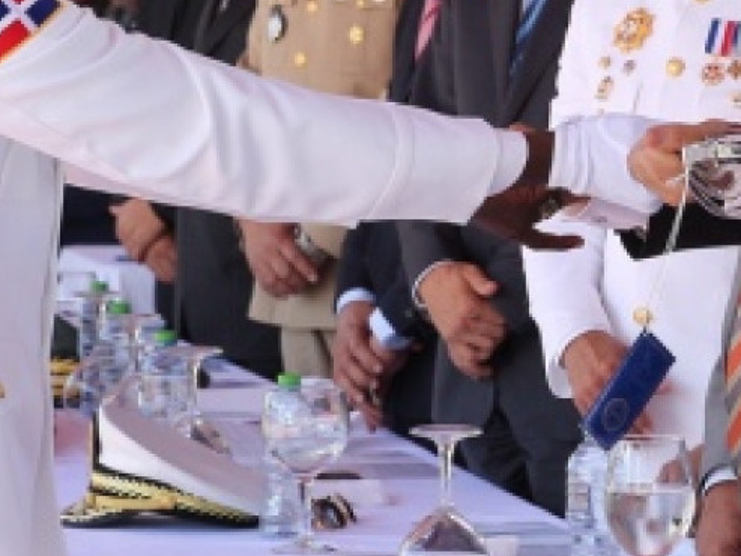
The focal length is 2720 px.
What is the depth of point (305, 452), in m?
3.652
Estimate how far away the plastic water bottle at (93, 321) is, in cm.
519.9
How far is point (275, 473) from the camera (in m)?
3.697
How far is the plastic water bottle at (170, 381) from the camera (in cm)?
408.2
